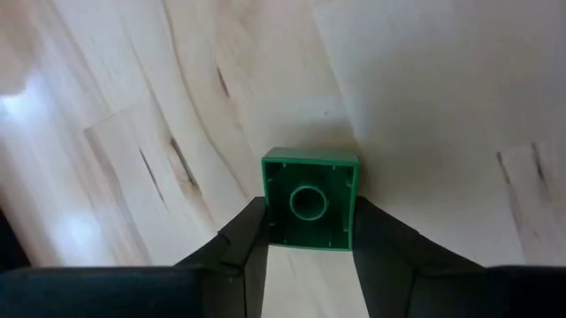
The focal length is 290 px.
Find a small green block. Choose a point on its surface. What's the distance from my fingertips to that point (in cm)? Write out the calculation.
Where the fingertips would meet: pixel (312, 211), depth ~ 11.0 cm
Small green block: pixel (311, 177), depth ~ 9.6 cm
Ahead = object depth - fingertip depth = 9.6 - 11.0 = -1.4 cm
Right of the fingertips ~ -0.1 cm
Down from the fingertips ~ -1.4 cm
Distance = sqrt(ahead**2 + right**2 + down**2) = sqrt((-1.4)**2 + (-0.1)**2 + (-1.4)**2) = 2.0 cm
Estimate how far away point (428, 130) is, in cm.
10.1
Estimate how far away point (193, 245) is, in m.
0.143
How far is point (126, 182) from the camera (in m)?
0.146
